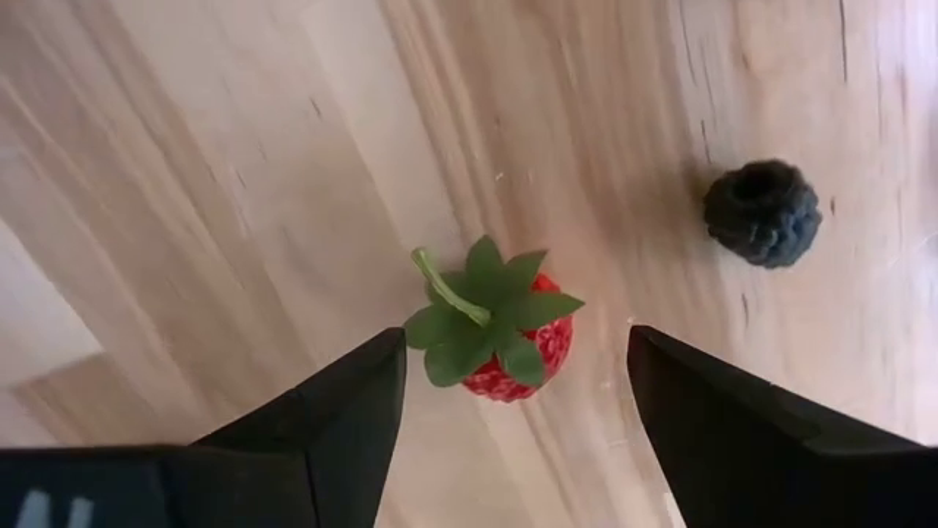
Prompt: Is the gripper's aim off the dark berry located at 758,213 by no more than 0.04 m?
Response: no

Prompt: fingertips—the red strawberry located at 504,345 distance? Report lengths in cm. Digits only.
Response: 0.6

